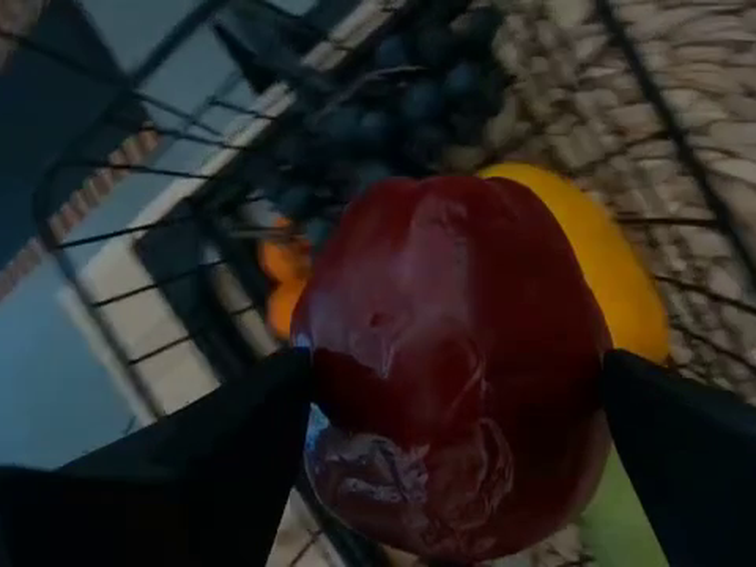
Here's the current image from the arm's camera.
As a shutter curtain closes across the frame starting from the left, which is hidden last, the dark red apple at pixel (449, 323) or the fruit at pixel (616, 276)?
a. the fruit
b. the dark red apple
a.
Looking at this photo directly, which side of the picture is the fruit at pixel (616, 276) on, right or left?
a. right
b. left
a.
